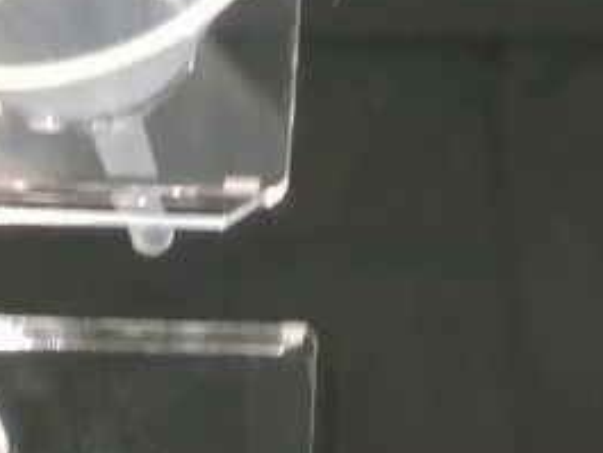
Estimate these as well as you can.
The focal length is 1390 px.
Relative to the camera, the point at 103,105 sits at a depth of 24cm.
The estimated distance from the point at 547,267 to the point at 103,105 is 25cm.
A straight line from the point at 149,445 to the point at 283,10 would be 19cm long.
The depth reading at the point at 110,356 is 44cm.
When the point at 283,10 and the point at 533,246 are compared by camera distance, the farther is the point at 533,246.
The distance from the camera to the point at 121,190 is 25cm.
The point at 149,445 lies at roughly 42cm from the camera.
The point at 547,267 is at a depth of 46cm.
